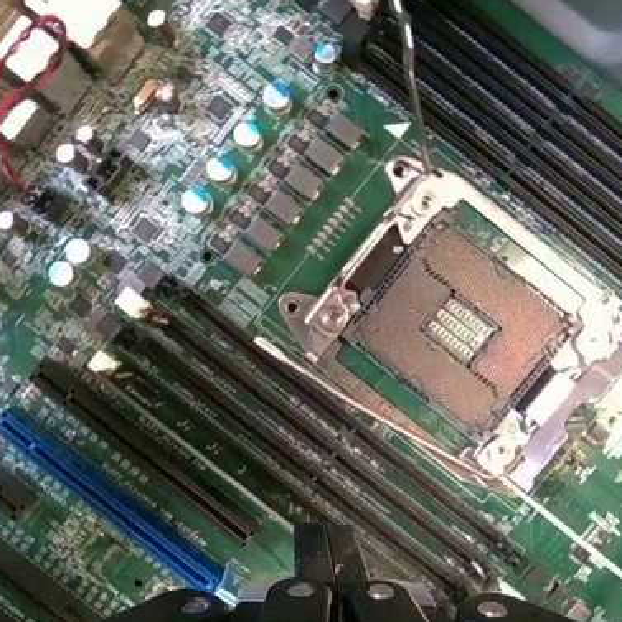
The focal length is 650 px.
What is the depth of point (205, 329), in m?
0.21
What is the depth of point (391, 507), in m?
0.21
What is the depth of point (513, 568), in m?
0.21
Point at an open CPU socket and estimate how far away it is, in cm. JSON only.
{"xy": [459, 311], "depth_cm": 21.1}
